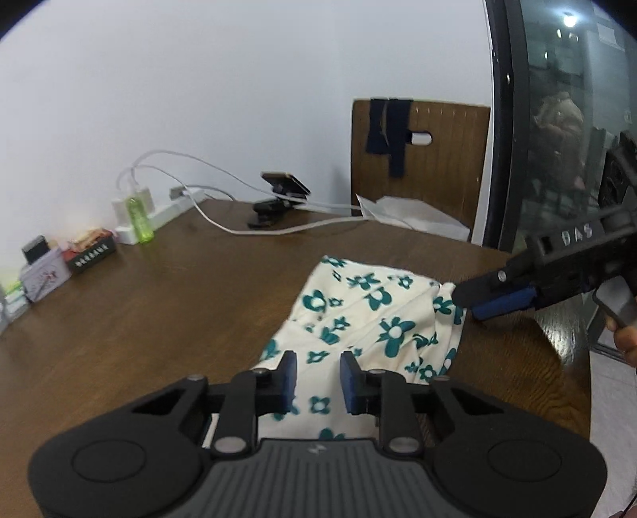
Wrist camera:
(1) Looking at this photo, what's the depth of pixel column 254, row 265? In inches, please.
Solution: Somewhere near 13.4in.
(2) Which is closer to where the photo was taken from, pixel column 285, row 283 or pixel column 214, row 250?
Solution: I'd say pixel column 285, row 283.
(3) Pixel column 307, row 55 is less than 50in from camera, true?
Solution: Yes.
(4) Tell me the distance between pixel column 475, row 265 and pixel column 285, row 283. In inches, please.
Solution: They're about 8.2in apart.
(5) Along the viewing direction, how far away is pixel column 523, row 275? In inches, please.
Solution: Pixel column 523, row 275 sits about 6.1in away.
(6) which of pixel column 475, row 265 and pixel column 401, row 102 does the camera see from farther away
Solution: Pixel column 401, row 102 is further.
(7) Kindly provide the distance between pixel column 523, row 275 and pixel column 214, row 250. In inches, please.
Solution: ~14.2in
